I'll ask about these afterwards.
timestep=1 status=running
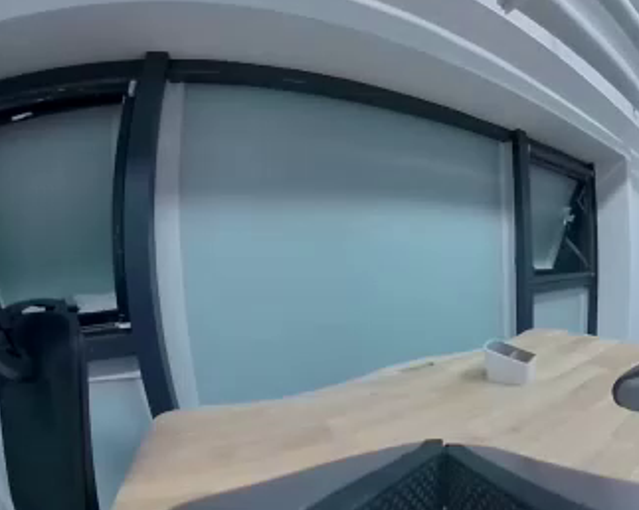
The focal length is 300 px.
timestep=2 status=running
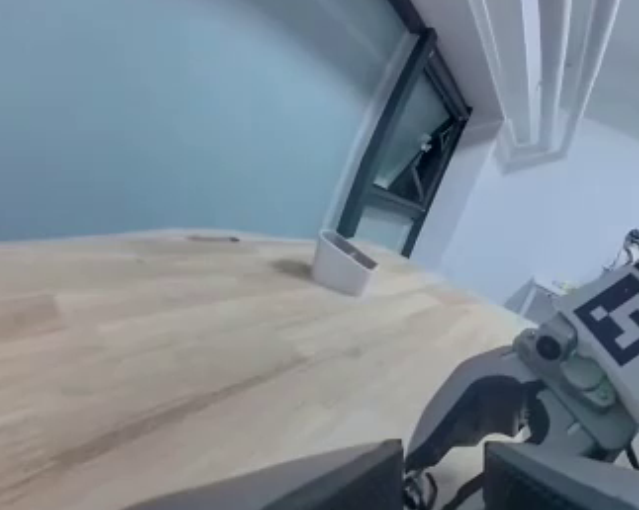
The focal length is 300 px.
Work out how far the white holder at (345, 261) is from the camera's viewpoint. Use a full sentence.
Seen from the camera, the white holder at (345, 261) lies at a depth of 0.6 m.

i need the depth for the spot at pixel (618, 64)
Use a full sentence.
From the lens, the spot at pixel (618, 64) is about 1.9 m away.

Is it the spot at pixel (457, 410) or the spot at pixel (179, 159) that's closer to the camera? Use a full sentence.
Between the spot at pixel (457, 410) and the spot at pixel (179, 159), the one that comes first in depth is the spot at pixel (457, 410).

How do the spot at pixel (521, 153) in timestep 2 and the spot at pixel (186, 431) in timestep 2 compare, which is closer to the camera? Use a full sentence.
Depth-wise, of the spot at pixel (521, 153) in timestep 2 and the spot at pixel (186, 431) in timestep 2, the nearer is the spot at pixel (186, 431) in timestep 2.

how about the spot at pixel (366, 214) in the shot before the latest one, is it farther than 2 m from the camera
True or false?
false

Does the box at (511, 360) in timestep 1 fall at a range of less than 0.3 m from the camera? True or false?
false

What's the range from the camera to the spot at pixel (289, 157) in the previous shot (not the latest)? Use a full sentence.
The camera is separated from the spot at pixel (289, 157) in the previous shot (not the latest) by 1.2 m.

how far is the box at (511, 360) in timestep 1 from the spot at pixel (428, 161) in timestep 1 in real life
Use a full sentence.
Between the spot at pixel (428, 161) in timestep 1 and the box at (511, 360) in timestep 1, the distance is 1.1 m.

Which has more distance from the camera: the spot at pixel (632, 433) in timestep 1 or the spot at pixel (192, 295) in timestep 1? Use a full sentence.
Ranking the spot at pixel (192, 295) in timestep 1 and the spot at pixel (632, 433) in timestep 1 by depth, the farther comes out as the spot at pixel (192, 295) in timestep 1.

